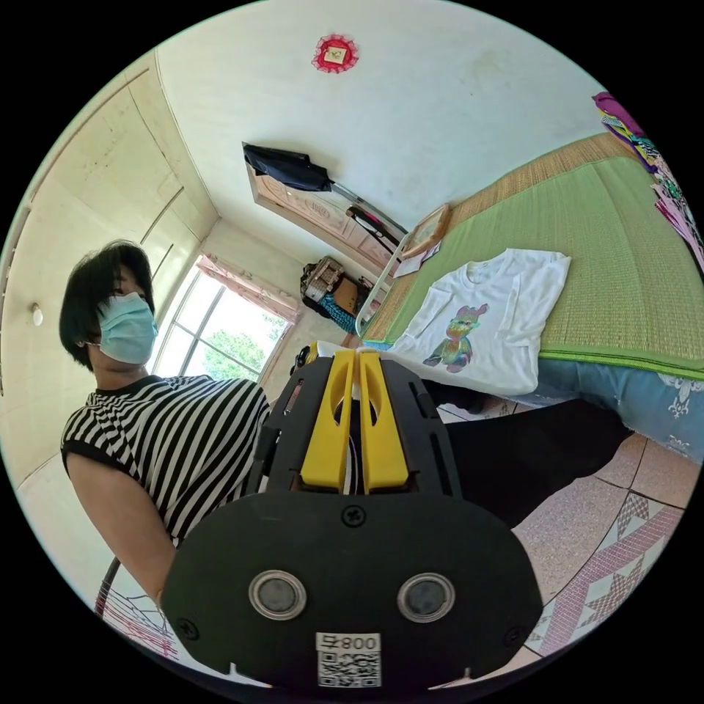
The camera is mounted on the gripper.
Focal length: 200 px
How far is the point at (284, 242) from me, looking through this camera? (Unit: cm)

279.5 centimetres

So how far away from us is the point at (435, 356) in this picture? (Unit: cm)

63.7 centimetres

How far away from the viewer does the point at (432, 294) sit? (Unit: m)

0.861 metres

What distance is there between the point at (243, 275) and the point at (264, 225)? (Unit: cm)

86.4 centimetres

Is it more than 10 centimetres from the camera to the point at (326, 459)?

no

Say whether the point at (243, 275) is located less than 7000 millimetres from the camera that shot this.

yes

